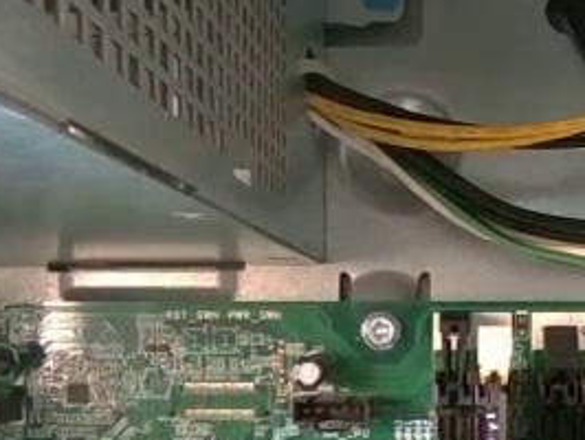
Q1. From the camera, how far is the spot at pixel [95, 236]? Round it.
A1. 6 in

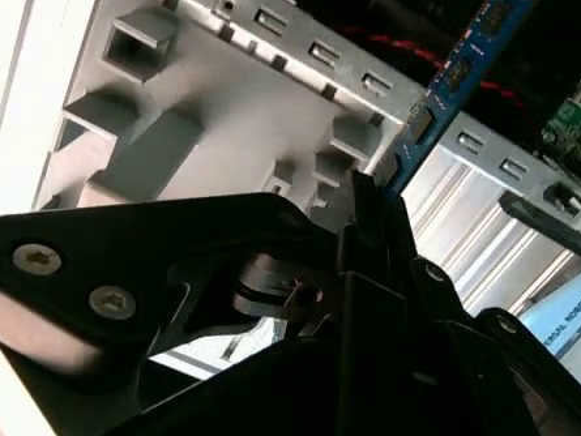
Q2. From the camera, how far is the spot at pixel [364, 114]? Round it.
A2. 15 in

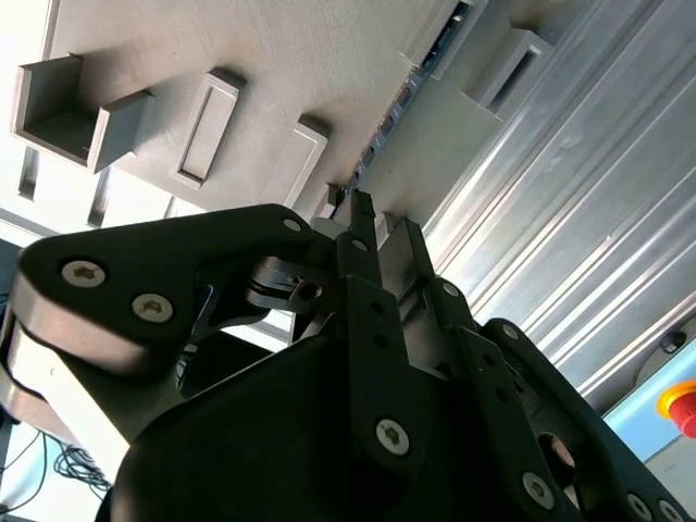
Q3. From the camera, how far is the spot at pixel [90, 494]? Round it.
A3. 65 in

